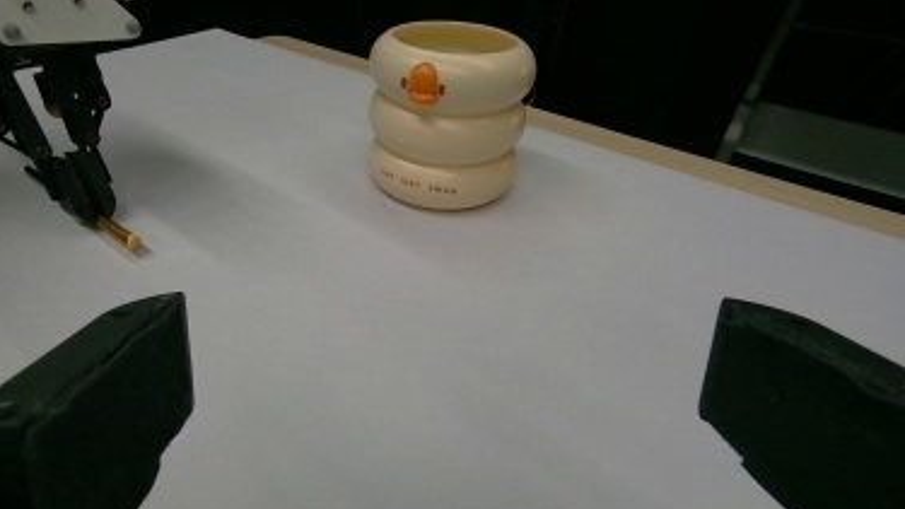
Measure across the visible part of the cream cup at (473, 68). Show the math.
Real size ≈ 9.7 cm
Endpoints: (370, 68), (534, 68)
Size in the image = 534 − 370 = 164 px
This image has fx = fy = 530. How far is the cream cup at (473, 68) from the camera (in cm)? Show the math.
Depth = focal length × real size / size in the image = 530 × 9.7 / 164 = 31.3 cm
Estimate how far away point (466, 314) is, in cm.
26.8
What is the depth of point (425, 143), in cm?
31.4
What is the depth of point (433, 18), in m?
1.468
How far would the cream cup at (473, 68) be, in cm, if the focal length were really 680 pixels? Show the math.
Depth = focal length × real size / size in the image = 680 × 9.7 / 164 = 40.2 cm
